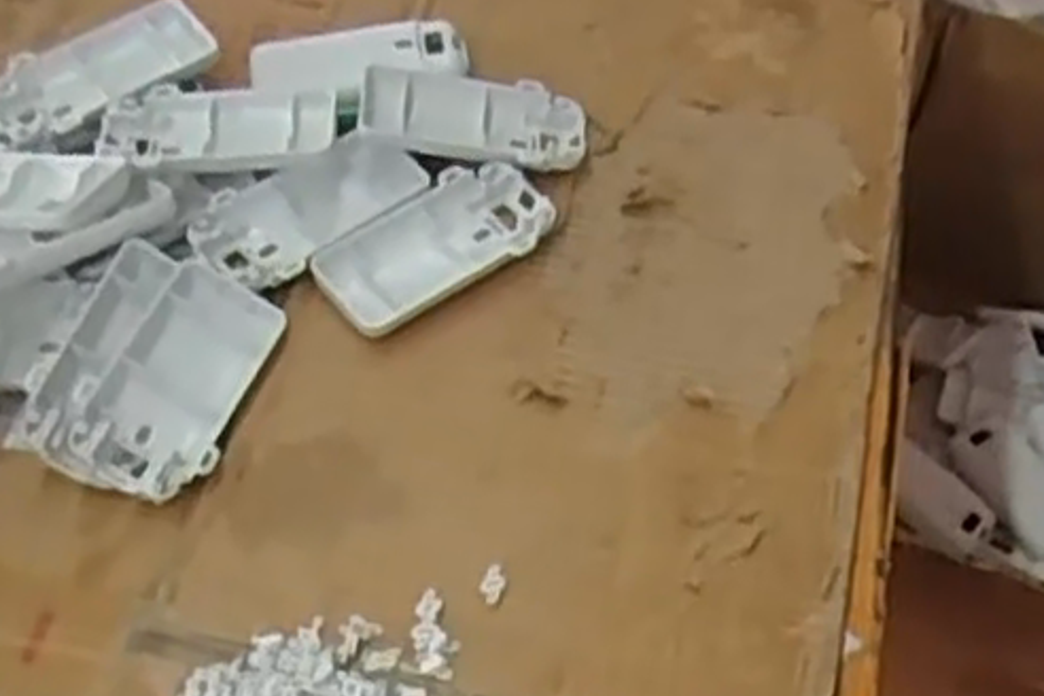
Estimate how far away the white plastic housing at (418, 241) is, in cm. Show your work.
Edges: (328, 301), (534, 185)
Real size ≈ 9.5 cm
Size in pixels = √((534 - 328)² + (301 - 185)²) = 236 px
Focal length ≈ 1440 px
Depth = focal length · real size / size in pixels = 1440 · 9.5 / 236 = 58.0 cm
